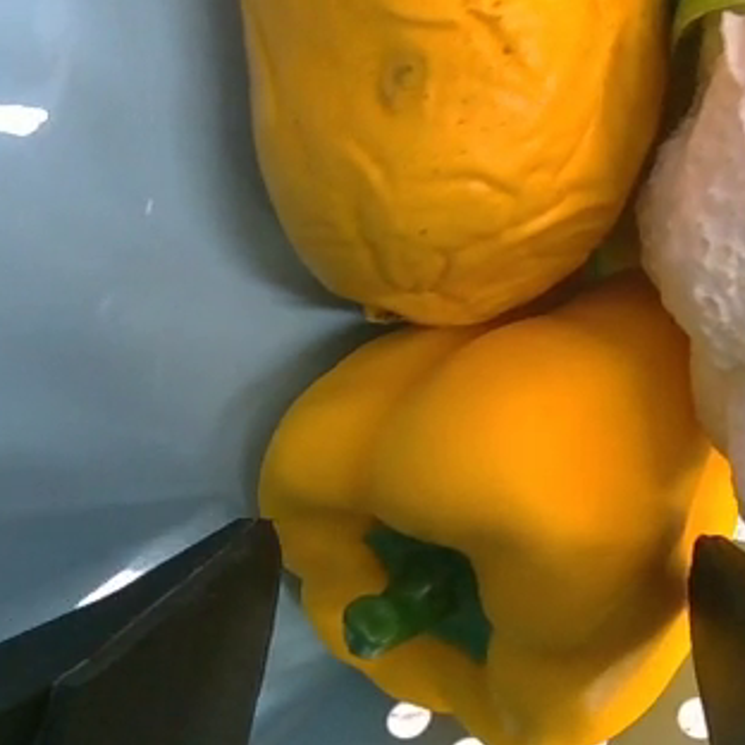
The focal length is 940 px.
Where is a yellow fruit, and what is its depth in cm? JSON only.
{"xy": [457, 13], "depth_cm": 10.6}
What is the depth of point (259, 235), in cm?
14.9
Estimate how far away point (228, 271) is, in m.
0.147
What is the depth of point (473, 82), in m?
0.110
